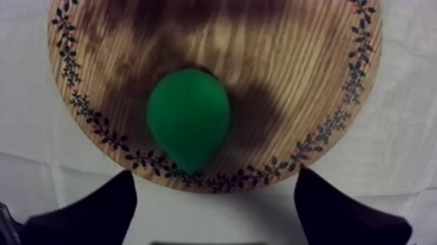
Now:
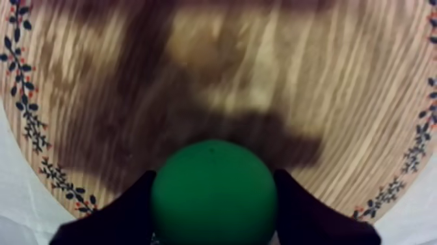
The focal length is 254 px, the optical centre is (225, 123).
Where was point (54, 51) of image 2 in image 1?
[92, 17]
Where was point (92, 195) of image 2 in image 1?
[106, 118]
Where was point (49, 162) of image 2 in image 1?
[78, 93]
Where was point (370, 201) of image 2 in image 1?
[319, 126]
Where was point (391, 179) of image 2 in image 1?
[335, 108]
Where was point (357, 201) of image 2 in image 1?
[307, 125]
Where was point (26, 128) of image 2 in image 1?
[64, 69]
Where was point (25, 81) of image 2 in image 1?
[69, 36]
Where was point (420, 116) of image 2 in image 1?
[350, 56]
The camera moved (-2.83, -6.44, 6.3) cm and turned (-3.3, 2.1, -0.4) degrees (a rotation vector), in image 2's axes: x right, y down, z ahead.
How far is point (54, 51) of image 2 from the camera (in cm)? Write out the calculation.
Match in image 1: (92, 17)
Lens distortion: too large to triangulate
Depth ≈ 11.2 cm
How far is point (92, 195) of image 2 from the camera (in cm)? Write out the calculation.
Match in image 1: (106, 118)
Lens distortion: too large to triangulate
Depth ≈ 14.6 cm
